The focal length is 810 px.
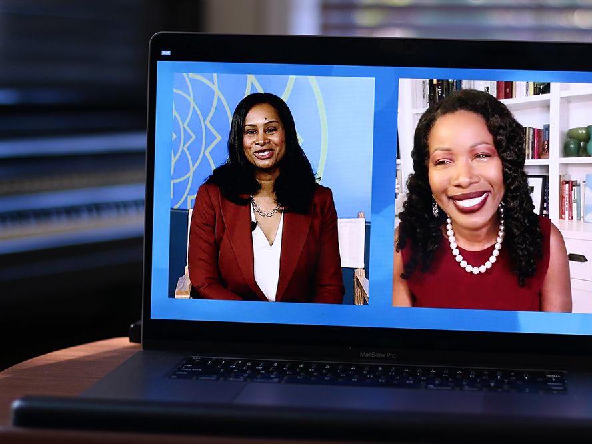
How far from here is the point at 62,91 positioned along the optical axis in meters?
2.04

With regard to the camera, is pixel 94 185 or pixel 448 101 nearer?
pixel 448 101

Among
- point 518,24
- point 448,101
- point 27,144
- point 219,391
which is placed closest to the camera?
point 219,391

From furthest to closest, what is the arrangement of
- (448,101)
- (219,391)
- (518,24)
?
(518,24) → (448,101) → (219,391)

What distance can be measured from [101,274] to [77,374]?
1.22m

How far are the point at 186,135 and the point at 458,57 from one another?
29 centimetres

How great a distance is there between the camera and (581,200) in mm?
803

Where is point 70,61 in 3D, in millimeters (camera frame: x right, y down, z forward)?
(-571, -405, 2064)

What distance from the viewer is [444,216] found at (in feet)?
2.71

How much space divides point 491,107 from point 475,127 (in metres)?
0.03

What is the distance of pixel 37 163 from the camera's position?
191 centimetres

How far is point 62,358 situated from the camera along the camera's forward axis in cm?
88

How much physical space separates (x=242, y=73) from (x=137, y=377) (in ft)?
1.07

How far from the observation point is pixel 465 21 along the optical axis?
2298 mm

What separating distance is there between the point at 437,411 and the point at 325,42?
1.28 feet

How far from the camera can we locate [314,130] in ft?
2.75

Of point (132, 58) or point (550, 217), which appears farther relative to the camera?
point (132, 58)

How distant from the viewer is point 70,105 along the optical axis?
2074 mm

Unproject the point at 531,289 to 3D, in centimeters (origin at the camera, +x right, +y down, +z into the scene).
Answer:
(24, 7, 82)

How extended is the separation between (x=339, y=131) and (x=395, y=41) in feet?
0.35

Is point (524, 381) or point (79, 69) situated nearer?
point (524, 381)

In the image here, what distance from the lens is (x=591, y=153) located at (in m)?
0.81

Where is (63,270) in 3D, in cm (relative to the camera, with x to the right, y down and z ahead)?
(-54, 11, 190)
